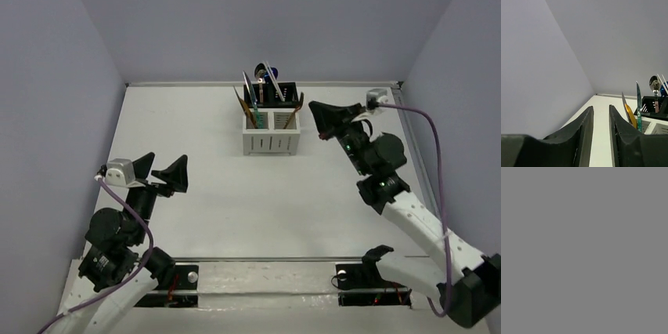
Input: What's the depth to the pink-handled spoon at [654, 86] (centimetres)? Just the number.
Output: 51.9
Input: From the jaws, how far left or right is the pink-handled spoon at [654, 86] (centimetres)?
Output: 17.8 right
